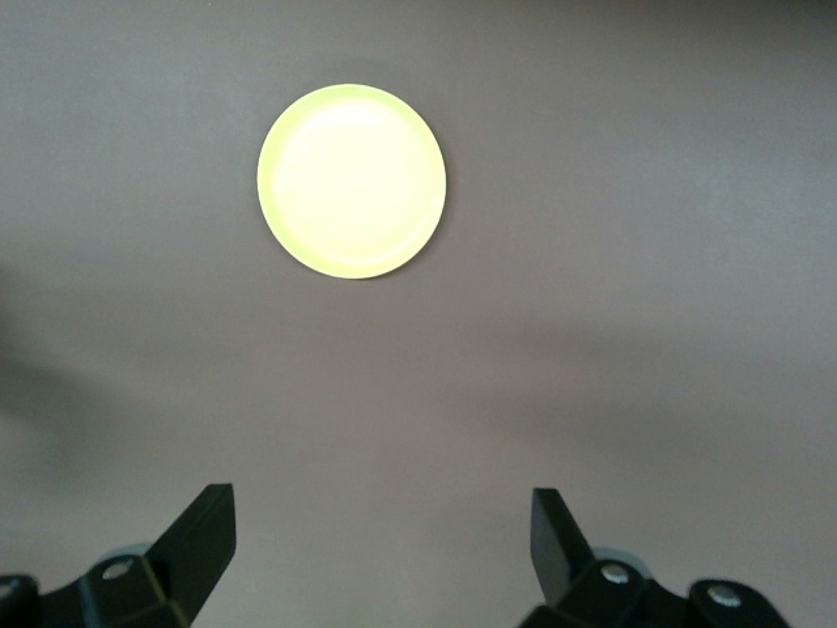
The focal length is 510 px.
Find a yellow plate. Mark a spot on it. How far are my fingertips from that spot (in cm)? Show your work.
Where the fingertips would meet: at (388, 500), depth ~ 16.4 cm
Yellow plate: at (349, 160), depth ~ 50.2 cm
Ahead = object depth - fingertip depth = 50.2 - 16.4 = 33.8 cm
Right of the fingertips ~ -6.1 cm
Down from the fingertips ~ -21.4 cm
Distance = sqrt(ahead**2 + right**2 + down**2) = sqrt(33.8**2 + (-6.1)**2 + (-21.4)**2) = 40.5 cm
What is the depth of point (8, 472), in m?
0.58
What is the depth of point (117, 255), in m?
0.53
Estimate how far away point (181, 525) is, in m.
0.12
